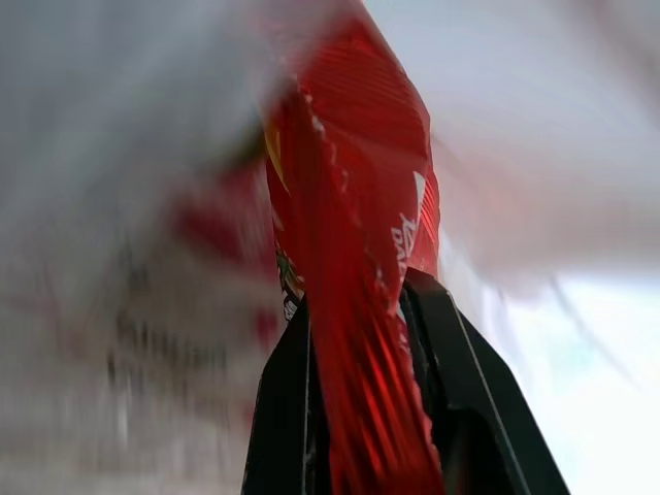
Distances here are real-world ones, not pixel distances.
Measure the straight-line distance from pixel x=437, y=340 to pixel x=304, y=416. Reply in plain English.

In the real scene, pixel x=437, y=340 and pixel x=304, y=416 are separated by 24 millimeters, point to point.

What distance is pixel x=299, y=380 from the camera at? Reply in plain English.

From where the picture was taken, pixel x=299, y=380 is about 65 millimeters away.

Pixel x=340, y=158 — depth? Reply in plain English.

The camera is separated from pixel x=340, y=158 by 67 millimeters.

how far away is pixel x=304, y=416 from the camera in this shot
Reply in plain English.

The estimated depth of pixel x=304, y=416 from the camera is 61 millimeters.

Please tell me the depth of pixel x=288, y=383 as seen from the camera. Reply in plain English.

Looking through the camera, pixel x=288, y=383 is about 65 millimeters away.

